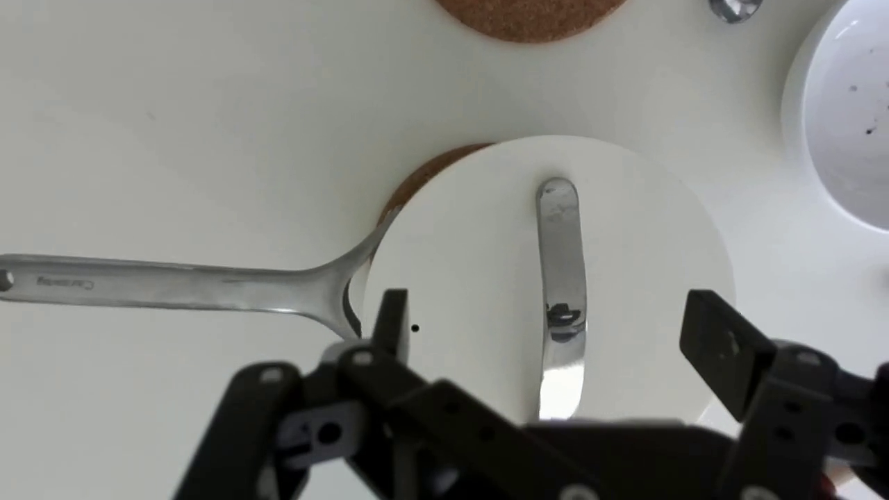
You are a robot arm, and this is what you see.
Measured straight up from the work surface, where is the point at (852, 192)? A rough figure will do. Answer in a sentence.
Measured up from the work surface, the point at (852, 192) is at 2 cm.
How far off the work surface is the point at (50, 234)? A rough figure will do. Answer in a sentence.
The point at (50, 234) is 0 cm above the work surface.
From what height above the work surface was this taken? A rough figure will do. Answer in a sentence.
The lens's height over the work surface is 39 cm.
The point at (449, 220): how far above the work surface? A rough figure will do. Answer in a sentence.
The point at (449, 220) is 12 cm above the work surface.
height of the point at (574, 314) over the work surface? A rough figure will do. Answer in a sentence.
Measured up from the work surface, the point at (574, 314) is at 15 cm.
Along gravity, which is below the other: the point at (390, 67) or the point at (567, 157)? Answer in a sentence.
The one that's lower is the point at (390, 67).
